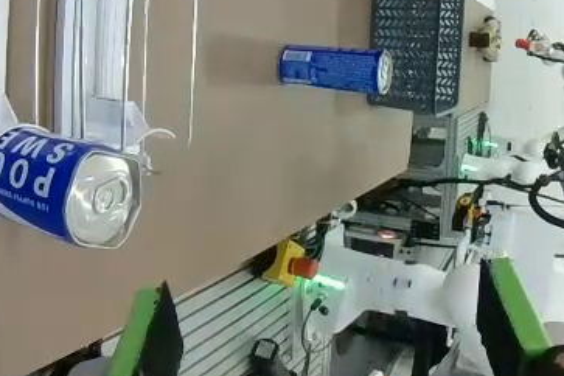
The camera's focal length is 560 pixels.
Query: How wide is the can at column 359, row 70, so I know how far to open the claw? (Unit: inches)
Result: My estimate is 1.9 in.
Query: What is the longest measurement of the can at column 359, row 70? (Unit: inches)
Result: Roughly 5.5 in at its longest.
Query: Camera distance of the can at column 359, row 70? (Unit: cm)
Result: Depth: 65.2 cm.
